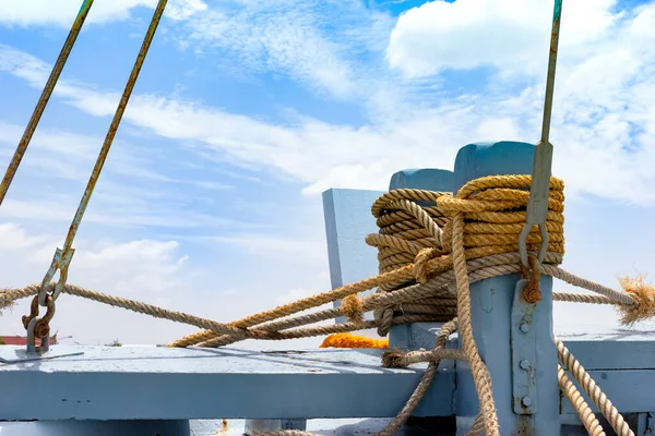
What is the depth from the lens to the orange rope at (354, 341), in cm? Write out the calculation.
Opposite edges: (323, 340), (388, 341)
Actual size parallel to the image plane ≈ 33.6 cm
Size in pixels = √((388 - 323)² + (341 - 340)²) = 65 px
Focal length ≈ 730 px
Depth = focal length · actual size / size in pixels = 730 · 33.6 / 65 = 377.4 cm
